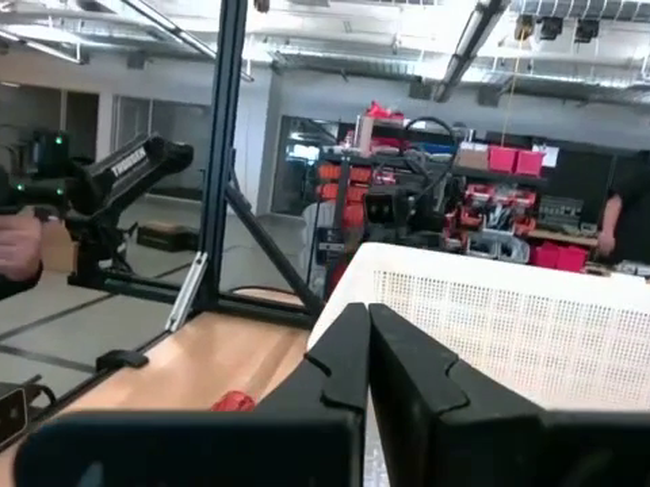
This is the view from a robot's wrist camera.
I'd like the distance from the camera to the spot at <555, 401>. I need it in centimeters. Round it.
around 41 cm

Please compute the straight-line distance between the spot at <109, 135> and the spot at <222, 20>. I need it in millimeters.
around 4813 mm

